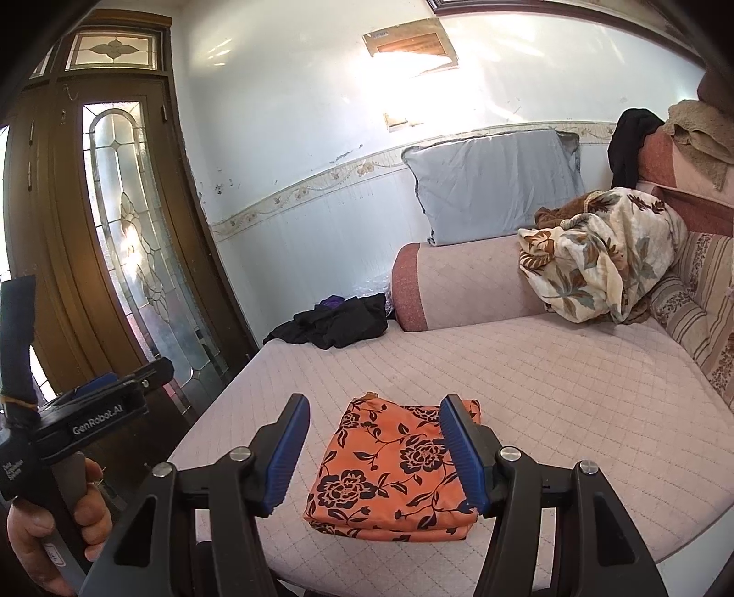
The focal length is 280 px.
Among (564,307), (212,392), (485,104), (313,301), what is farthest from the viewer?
(313,301)

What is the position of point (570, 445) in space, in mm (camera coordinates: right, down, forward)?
(317, 194, 329)

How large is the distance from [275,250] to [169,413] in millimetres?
859

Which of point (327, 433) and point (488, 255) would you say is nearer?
point (327, 433)

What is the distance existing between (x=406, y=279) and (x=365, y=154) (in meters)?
0.539

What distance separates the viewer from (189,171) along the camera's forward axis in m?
1.025

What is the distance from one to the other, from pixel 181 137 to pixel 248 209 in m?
0.599

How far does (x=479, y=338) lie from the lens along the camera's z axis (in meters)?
0.707

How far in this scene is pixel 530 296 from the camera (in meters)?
0.730

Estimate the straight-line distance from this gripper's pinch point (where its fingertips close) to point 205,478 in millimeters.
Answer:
82

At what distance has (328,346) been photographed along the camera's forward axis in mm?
858

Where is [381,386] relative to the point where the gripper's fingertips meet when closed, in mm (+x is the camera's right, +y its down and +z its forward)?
(25, 111, 505)

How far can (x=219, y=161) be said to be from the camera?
3.556 feet

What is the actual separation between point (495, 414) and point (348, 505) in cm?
30.3

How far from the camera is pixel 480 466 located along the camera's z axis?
0.076 meters

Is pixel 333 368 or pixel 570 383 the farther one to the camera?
pixel 333 368

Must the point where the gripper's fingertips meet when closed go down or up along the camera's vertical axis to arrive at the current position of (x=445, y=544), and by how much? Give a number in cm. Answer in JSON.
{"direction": "down", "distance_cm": 24.1}

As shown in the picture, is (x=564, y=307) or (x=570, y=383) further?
(x=564, y=307)

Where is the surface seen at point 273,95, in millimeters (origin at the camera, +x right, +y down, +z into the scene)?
(-434, -1014, 896)

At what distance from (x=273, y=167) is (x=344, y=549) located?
1315mm

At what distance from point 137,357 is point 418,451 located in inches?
39.57

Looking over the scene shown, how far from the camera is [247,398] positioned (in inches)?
28.50

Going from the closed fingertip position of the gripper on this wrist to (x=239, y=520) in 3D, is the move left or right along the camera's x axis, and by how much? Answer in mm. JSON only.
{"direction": "left", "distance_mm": 34}

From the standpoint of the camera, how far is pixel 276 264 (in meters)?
1.265

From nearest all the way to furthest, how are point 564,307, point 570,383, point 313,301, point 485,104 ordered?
1. point 570,383
2. point 564,307
3. point 485,104
4. point 313,301

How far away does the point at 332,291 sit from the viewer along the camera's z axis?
125.7 centimetres

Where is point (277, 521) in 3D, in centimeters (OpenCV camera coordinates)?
(-14.7, 31.6, 34.7)
